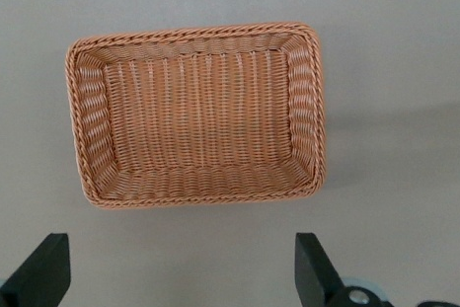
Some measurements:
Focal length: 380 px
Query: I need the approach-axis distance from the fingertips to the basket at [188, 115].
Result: Approx. 0.418 meters.
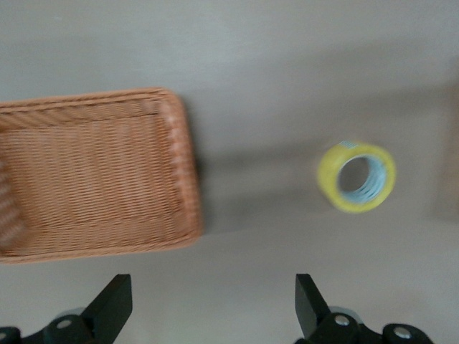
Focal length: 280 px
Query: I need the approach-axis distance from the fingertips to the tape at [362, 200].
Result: Approx. 0.286 meters.
